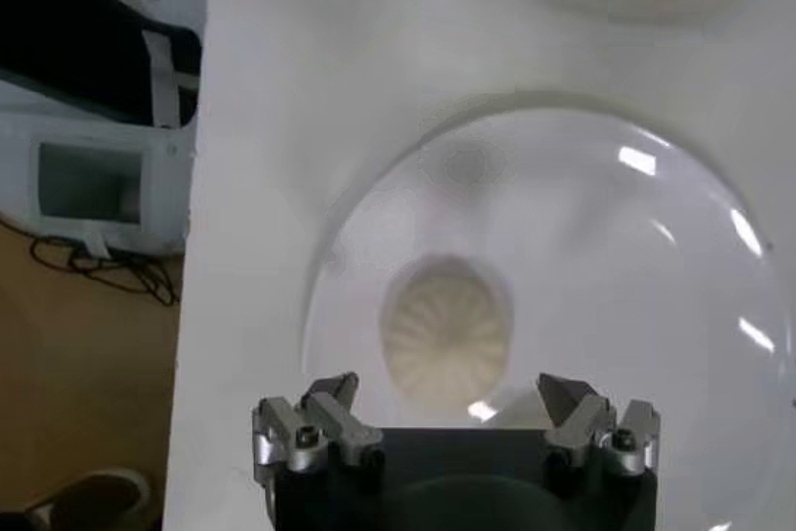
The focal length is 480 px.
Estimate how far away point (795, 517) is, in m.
0.334
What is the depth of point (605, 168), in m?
0.308
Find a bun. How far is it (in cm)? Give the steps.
Pixel: (446, 328)
Edges: (413, 276), (475, 400)
Size in the image = sqrt((475 - 413)^2 + (400 - 276)^2) = 139 px
Physical size ≈ 8.6 cm
Depth = focal length * physical size / size in the image = 480 * 8.6 / 139 = 29.7 cm
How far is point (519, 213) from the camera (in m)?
0.316
